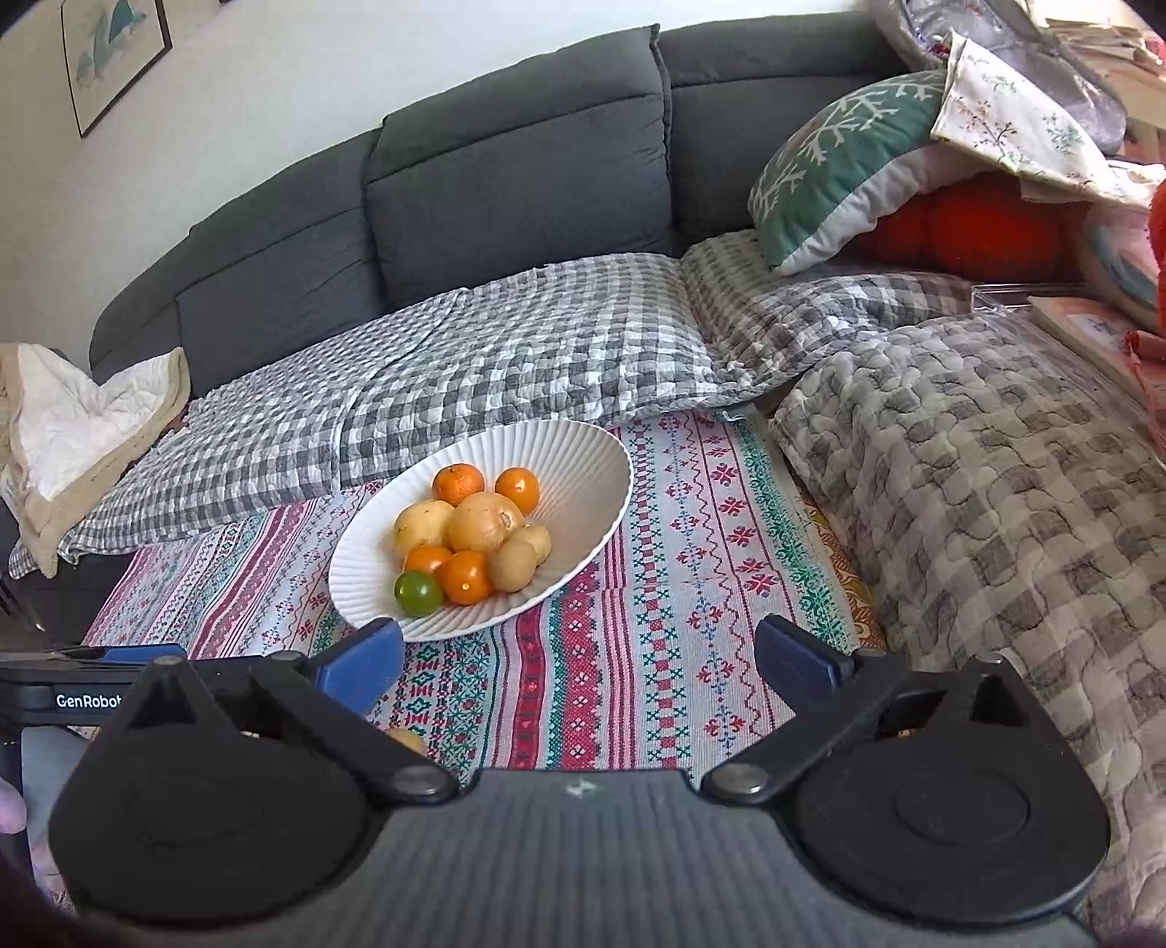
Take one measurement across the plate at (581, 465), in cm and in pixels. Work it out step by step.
Real size ≈ 20.6 cm
Opposite edges: (337, 610), (625, 450)
Size in pixels = √((625 - 337)² + (610 - 450)²) = 329 px
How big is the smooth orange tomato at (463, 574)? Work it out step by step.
Real size ≈ 2.9 cm
Opposite edges: (456, 553), (473, 603)
Size in pixels = √((473 - 456)² + (603 - 553)²) = 53 px
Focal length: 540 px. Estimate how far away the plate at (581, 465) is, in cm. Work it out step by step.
Depth = focal length × real size / size in pixels = 540 × 20.6 / 329 = 33.8 cm
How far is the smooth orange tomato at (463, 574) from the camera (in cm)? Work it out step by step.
Depth = focal length × real size / size in pixels = 540 × 2.9 / 53 = 29.5 cm
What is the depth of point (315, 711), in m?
0.068
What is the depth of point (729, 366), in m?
0.419
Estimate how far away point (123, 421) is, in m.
0.989
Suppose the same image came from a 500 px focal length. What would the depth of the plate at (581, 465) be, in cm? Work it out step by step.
Depth = focal length × real size / size in pixels = 500 × 20.6 / 329 = 31.3 cm
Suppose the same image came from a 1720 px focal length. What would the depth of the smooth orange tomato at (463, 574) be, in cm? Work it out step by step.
Depth = focal length × real size / size in pixels = 1720 × 2.9 / 53 = 94.1 cm
